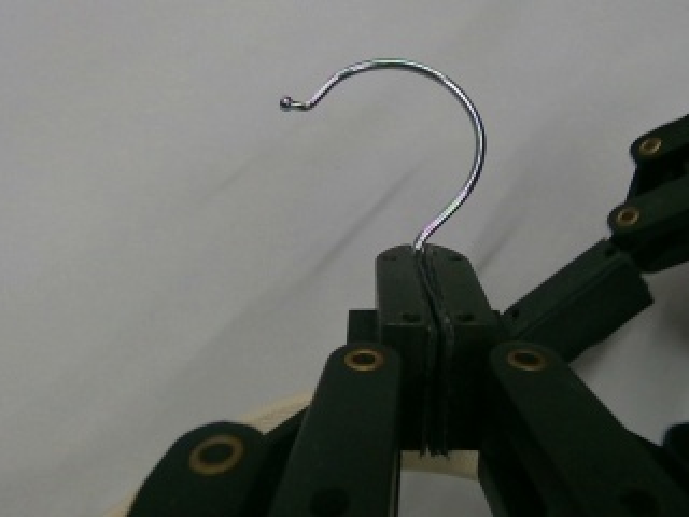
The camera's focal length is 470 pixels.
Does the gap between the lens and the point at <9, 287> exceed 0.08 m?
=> Yes.
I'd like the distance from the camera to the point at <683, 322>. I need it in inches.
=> It's 5.8 in away.
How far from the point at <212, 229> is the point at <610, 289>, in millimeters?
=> I get 126 mm.
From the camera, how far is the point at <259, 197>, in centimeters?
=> About 17.3 cm.
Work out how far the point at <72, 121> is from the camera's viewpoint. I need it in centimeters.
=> That's 19.1 cm.
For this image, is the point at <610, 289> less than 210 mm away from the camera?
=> Yes.
